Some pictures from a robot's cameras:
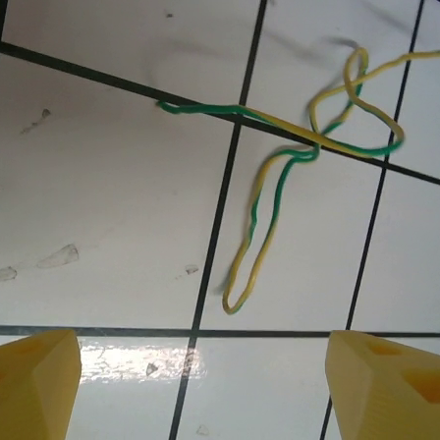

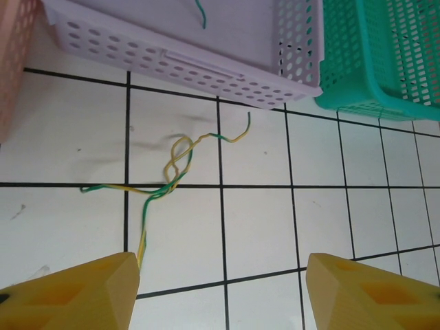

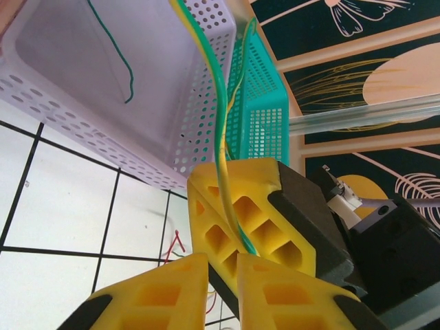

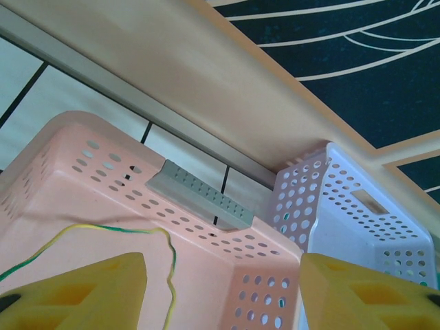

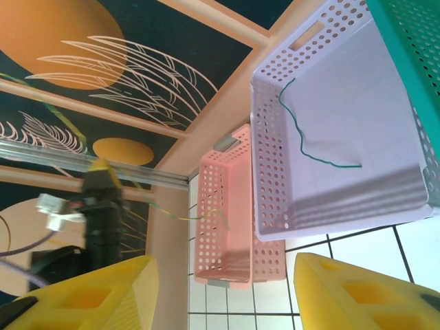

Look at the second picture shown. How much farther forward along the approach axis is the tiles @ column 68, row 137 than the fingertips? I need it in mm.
~156 millimeters
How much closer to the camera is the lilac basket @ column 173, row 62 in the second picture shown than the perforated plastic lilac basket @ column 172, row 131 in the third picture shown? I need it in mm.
186 millimeters
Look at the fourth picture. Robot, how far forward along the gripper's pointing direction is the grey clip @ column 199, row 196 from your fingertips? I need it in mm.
~89 millimeters
